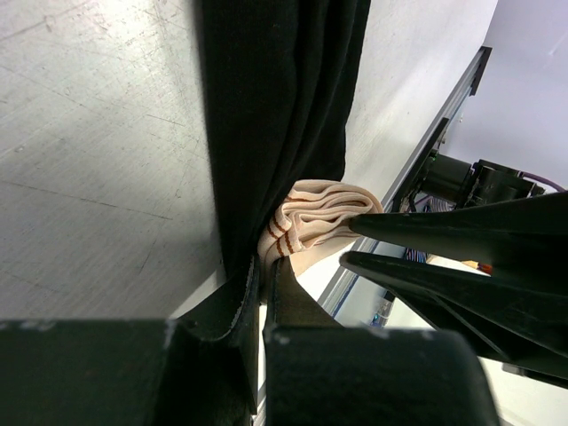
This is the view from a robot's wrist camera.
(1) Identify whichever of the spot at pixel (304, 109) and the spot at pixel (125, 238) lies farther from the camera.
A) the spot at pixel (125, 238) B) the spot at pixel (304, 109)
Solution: B) the spot at pixel (304, 109)
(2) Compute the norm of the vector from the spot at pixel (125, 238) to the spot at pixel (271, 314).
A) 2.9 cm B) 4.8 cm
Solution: B) 4.8 cm
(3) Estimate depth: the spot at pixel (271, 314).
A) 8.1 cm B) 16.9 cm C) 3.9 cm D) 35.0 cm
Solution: A) 8.1 cm
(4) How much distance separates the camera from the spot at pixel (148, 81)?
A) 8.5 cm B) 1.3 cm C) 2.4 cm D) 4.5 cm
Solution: A) 8.5 cm
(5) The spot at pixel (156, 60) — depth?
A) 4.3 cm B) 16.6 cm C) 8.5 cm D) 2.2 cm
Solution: C) 8.5 cm
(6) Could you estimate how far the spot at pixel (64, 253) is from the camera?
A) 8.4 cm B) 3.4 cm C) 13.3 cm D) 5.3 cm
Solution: A) 8.4 cm
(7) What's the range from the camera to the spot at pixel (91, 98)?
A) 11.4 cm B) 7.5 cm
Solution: B) 7.5 cm
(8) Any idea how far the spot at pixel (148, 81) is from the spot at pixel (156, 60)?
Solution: 0.5 cm
